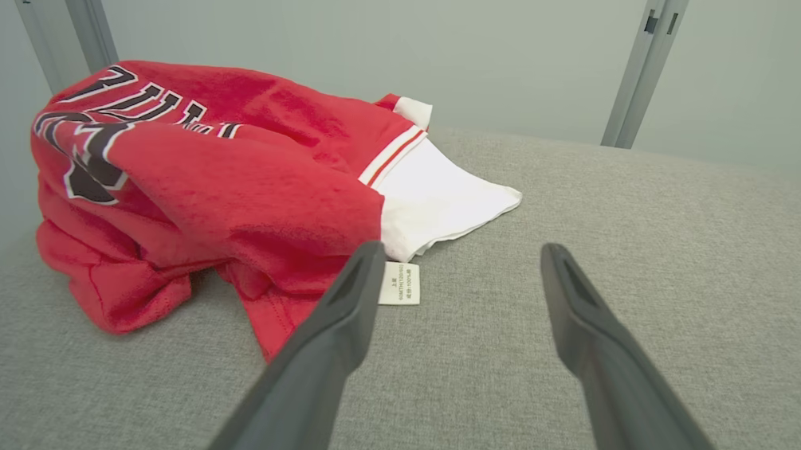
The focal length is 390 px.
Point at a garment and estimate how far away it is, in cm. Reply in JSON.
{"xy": [215, 168], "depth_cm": 18.0}
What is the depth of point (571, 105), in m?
0.755
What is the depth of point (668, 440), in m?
0.060
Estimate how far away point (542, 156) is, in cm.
41.4
